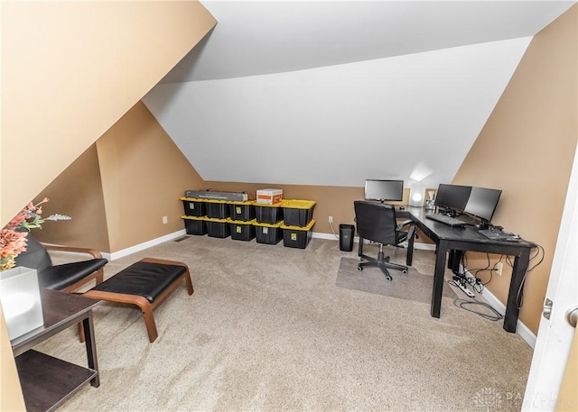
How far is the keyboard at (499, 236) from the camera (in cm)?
202.0
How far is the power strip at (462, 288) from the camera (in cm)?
259.3
